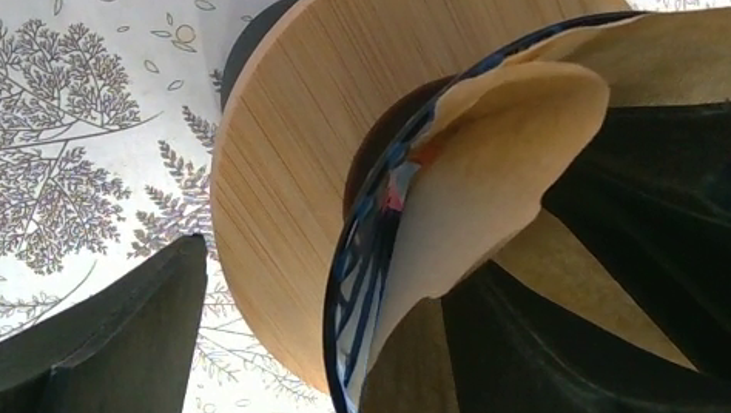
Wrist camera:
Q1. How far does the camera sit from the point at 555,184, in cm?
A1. The depth is 13.5 centimeters.

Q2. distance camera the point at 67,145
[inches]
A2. About 10.4 inches from the camera.

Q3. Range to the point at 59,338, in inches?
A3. Maybe 3.4 inches.

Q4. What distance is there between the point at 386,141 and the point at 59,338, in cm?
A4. That's roughly 8.1 centimeters.

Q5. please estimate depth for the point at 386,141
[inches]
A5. The point at 386,141 sits about 5.8 inches away.

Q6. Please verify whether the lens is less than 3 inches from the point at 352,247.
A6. No.

